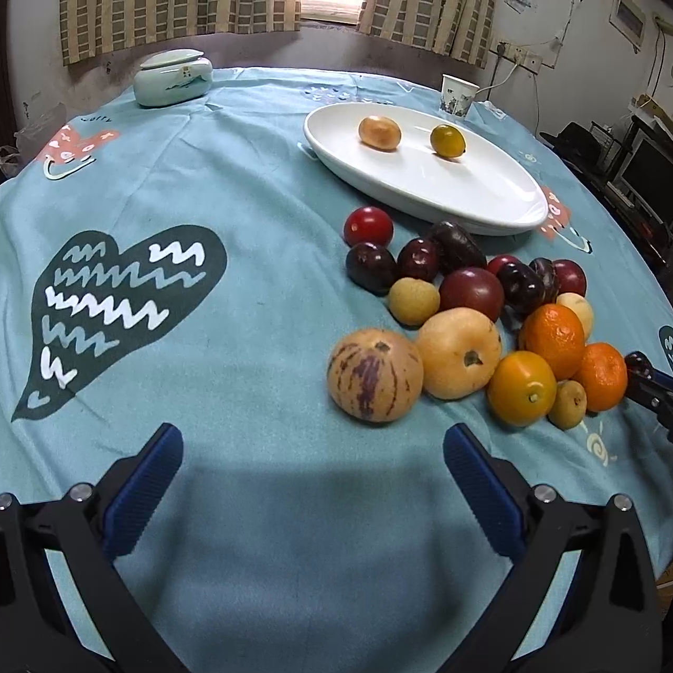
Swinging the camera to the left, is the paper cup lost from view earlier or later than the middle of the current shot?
earlier
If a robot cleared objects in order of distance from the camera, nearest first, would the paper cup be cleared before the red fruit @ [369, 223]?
no
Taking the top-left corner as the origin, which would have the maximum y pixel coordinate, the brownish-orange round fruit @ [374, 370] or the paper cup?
the brownish-orange round fruit
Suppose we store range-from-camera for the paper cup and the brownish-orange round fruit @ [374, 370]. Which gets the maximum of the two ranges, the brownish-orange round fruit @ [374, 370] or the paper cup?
the paper cup
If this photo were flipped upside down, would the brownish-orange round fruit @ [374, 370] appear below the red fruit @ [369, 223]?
no
